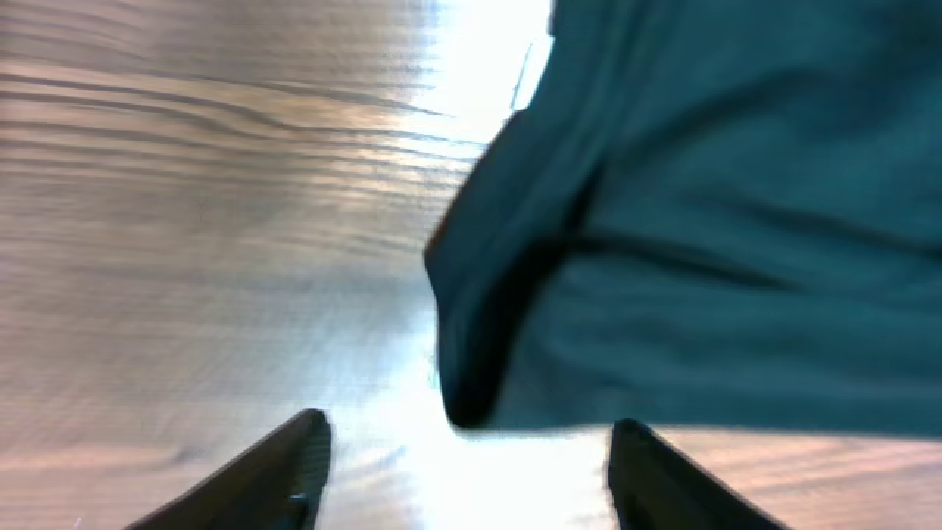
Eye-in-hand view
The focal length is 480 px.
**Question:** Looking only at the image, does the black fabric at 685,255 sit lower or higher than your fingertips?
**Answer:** higher

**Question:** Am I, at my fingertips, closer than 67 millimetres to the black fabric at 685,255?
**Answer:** no

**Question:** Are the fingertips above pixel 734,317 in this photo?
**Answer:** no

